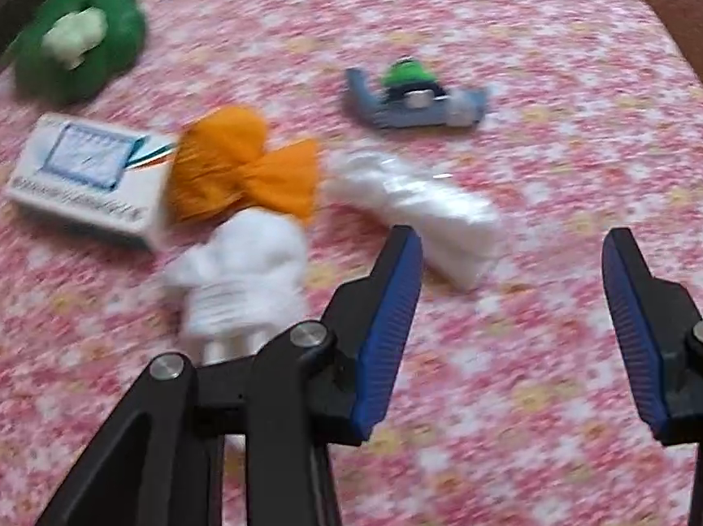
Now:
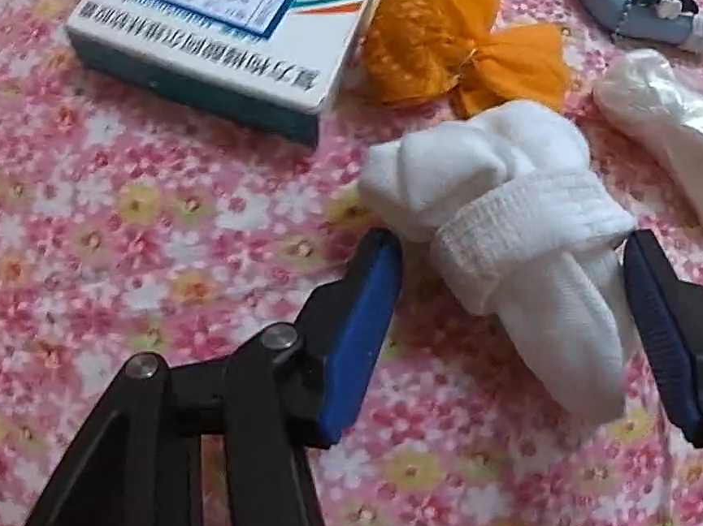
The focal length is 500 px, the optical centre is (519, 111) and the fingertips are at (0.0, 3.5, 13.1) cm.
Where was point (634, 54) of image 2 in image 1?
[349, 158]
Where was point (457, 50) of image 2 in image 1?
[233, 175]
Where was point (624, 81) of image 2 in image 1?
[341, 180]
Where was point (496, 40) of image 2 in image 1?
[262, 161]
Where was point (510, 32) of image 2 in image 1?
[276, 153]
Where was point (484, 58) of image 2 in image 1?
[249, 178]
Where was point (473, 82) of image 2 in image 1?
[249, 194]
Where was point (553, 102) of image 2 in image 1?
[302, 203]
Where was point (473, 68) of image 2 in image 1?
[246, 185]
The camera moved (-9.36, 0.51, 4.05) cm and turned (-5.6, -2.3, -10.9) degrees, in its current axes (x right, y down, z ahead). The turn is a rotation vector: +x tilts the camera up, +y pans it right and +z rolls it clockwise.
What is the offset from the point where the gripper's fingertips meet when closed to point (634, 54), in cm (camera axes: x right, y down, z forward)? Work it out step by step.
Same point in image 1: (349, 158)
Lens distortion: small
Corrected for the turn = (349, 158) rotated by (5.6, 2.3, 10.9) degrees = (370, 78)
Parallax in x = 370 - 634 = -264 px
Pixels from centre = 370 - 519 = -149 px
Depth = (focal length * move right - pixels from centre * move ahead) / parallax = (500 * (-9.36) - (-149) * 4.05) / (-264) = (-4680 - (-603.45)) / (-264) = -4076.55 / (-264) = 15.4 cm
Right of the camera = (x - centre x) * depth / focal length = (634 - 519) * 15.4 / 500 = 3.5 cm
Down from the camera = (y - centre y) * depth / focal length = (54 - 111) * 15.4 / 500 = -1.8 cm
Offset = (right, down, depth) - fingertips = (3.5, -1.8, 15.4) - (0.0, 3.5, 13.1) = (3.5, -5.3, 2.3) cm
Between the fingers? no
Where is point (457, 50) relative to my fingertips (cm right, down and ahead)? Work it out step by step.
Same point in image 1: (233, 175)
Lens distortion: too large to triangulate
Depth: about 14.3 cm
Right of the camera = (x - centre x) * depth / focal length = (457 - 519) * 14.3 / 500 = -1.8 cm
Down from the camera = (y - centre y) * depth / focal length = (50 - 111) * 14.3 / 500 = -1.7 cm
Offset = (right, down, depth) - fingertips = (-1.8, -1.7, 14.3) - (0.0, 3.5, 13.1) = (-1.8, -5.2, 1.2) cm
Between the fingers? no
